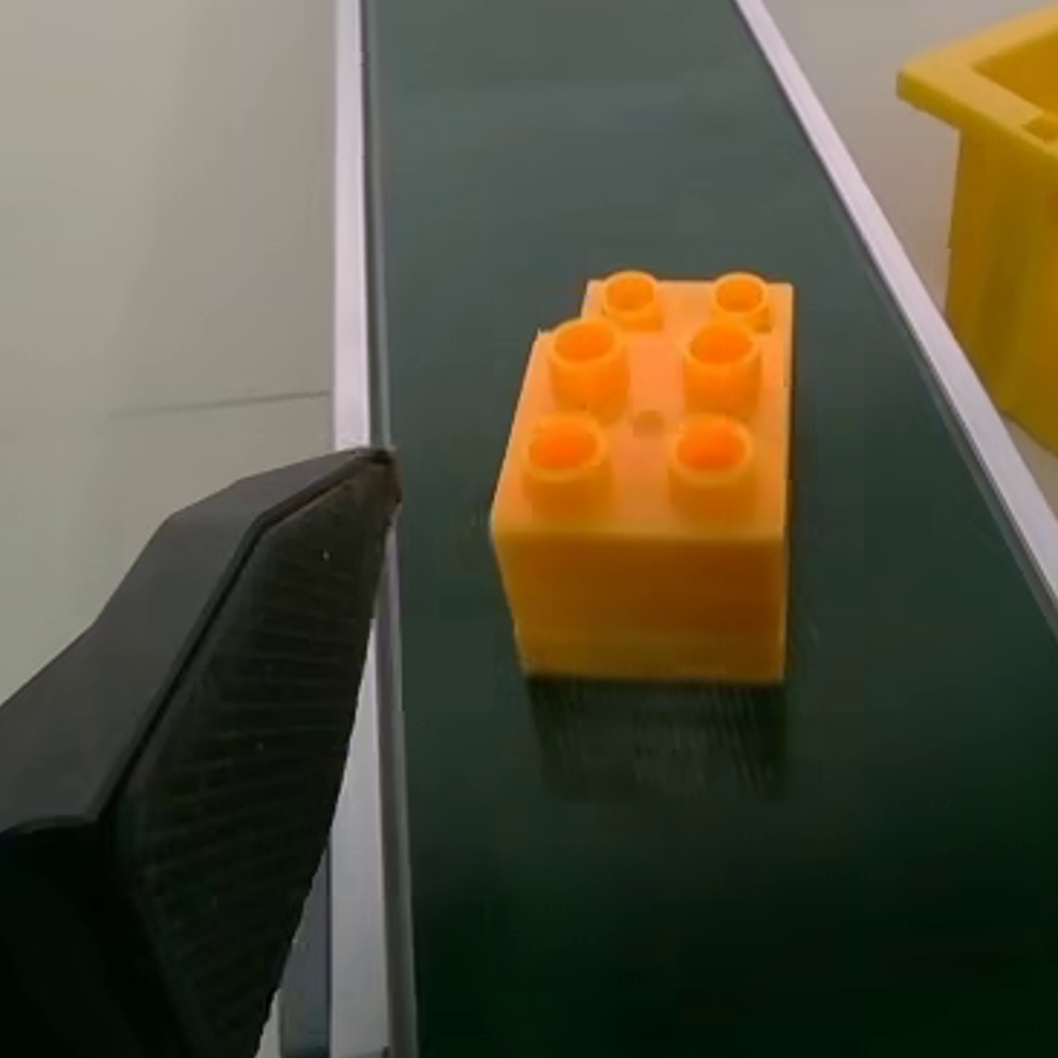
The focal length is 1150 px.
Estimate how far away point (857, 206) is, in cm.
19.6
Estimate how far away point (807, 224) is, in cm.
19.2
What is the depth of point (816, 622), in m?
0.134
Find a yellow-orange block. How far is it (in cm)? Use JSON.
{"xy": [648, 469], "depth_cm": 12.2}
